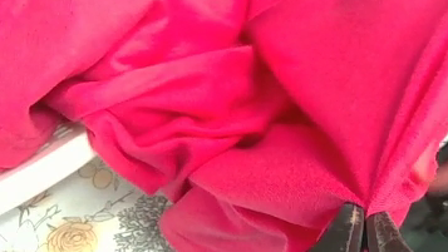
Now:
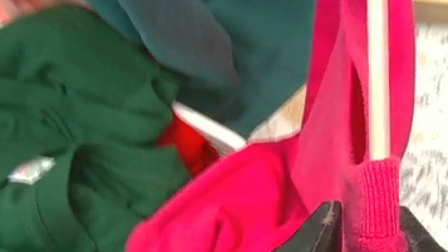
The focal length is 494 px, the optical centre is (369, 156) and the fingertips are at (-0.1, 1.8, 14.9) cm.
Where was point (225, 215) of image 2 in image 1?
[168, 2]
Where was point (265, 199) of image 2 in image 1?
[219, 21]
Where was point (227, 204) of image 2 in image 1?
out of view
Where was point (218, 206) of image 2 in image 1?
out of view
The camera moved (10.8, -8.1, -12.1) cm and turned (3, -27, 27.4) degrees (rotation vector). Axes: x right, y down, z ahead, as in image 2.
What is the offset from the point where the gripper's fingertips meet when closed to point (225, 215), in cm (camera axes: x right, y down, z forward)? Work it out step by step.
Match in image 1: (168, 2)
Lens distortion: small
Corrected for the turn = (168, 2) rotated by (-3, 27, -27.4) degrees = (367, 89)
Shift in x = 367 - 225 = 142 px
Pixels from centre = 367 - 369 = -2 px
Depth = (focal length × move right - pixels from centre × move ahead) / shift = (494 × 10.8 - (-2) × (-12.1)) / 142 = (5335.2 - 24.2) / 142 = 5311 / 142 = 37.4 cm
Right of the camera = (x - centre x) × depth / focal length = (225 - 369) × 37.4 / 494 = -10.9 cm
Down from the camera = (y - centre y) × depth / focal length = (215 - 156) × 37.4 / 494 = 4.5 cm
Offset = (right, down, depth) - fingertips = (-10.9, 4.5, 37.4) - (-0.1, 1.8, 14.9) = (-10.8, 2.7, 22.5) cm
Is that point where the fingertips would close? no
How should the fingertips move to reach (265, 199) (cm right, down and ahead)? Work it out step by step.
Match in image 1: (219, 21)
Lens distortion: small
Corrected for the turn = (219, 21) rotated by (-3, 27, -27.4) degrees = (412, 79)
Shift in x = 412 - 265 = 147 px
Pixels from centre = 412 - 369 = 43 px
Depth = (focal length × move right - pixels from centre × move ahead) / shift = (494 × 10.8 - 43 × (-12.1)) / 147 = (5335.2 - (-520.3)) / 147 = 5855.5 / 147 = 39.8 cm
Right of the camera = (x - centre x) × depth / focal length = (265 - 369) × 39.8 / 494 = -8.4 cm
Down from the camera = (y - centre y) × depth / focal length = (199 - 156) × 39.8 / 494 = 3.5 cm
Offset = (right, down, depth) - fingertips = (-8.4, 3.5, 39.8) - (-0.1, 1.8, 14.9) = (-8.3, 1.7, 24.9) cm
Is that point where the fingertips would close? no
